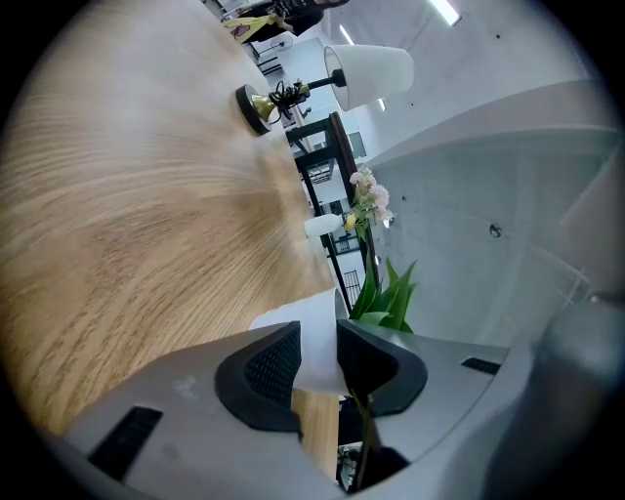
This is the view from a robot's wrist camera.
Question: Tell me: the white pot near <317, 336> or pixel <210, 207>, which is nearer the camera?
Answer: The white pot near <317, 336>.

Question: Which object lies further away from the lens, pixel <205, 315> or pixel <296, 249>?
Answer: Pixel <296, 249>.

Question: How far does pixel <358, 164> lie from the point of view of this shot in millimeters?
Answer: About 4223 mm.

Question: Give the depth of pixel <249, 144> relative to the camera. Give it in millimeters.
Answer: About 227 mm.

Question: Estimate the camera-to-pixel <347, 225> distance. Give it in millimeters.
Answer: About 449 mm.

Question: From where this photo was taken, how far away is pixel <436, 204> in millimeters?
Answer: About 2799 mm.

